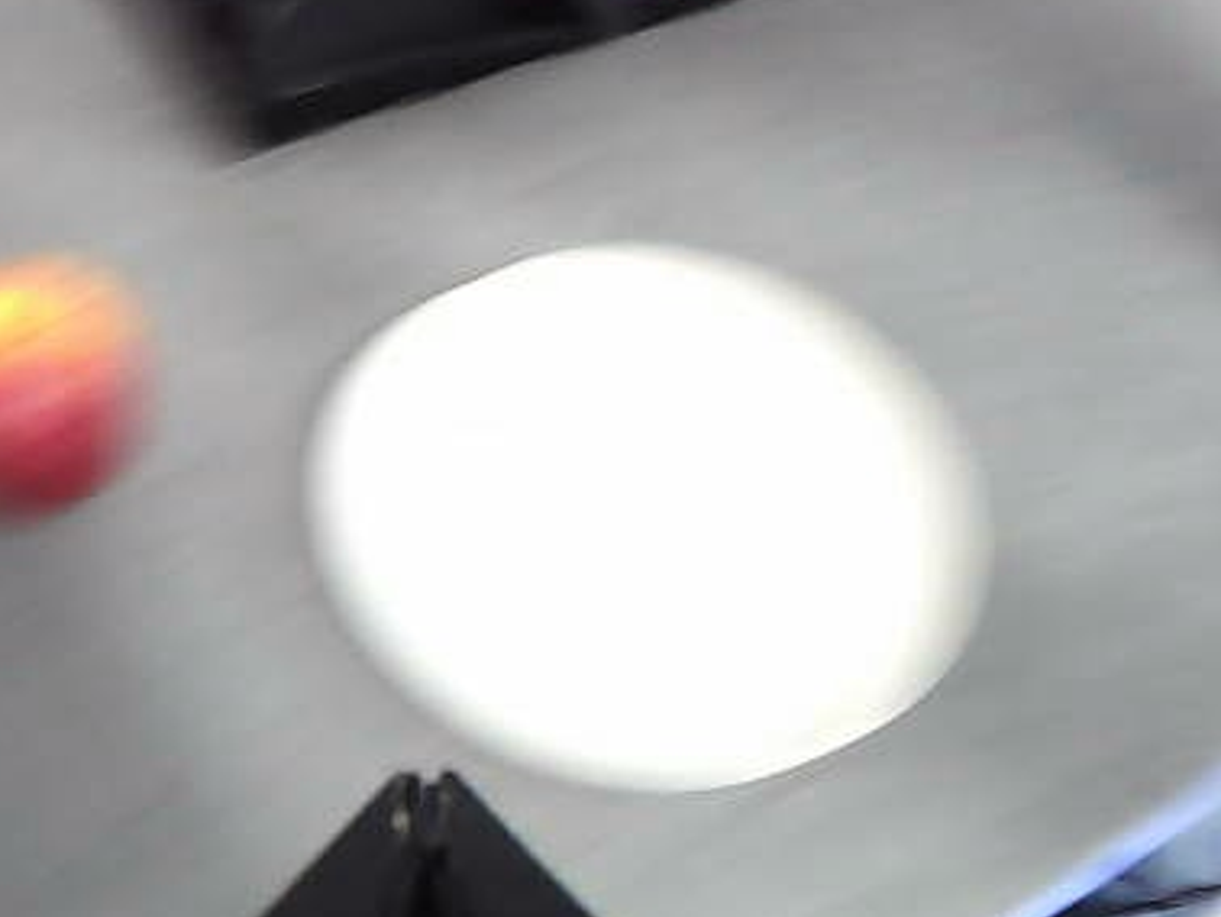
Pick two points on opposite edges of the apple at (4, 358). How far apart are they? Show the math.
Real size ≈ 7.6 cm
Edge pixels: (4, 266), (4, 515)
Apparent size = 515 − 266 = 249 px
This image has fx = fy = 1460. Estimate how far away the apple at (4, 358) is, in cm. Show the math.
Depth = focal length × real size ÷ apparent size = 1460 × 7.6 ÷ 249 = 44.6 cm
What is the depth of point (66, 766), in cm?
43.4
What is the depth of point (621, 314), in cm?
53.7
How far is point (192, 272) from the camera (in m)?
0.536
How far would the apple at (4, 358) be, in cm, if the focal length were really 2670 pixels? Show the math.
Depth = focal length × real size ÷ apparent size = 2670 × 7.6 ÷ 249 = 81.5 cm
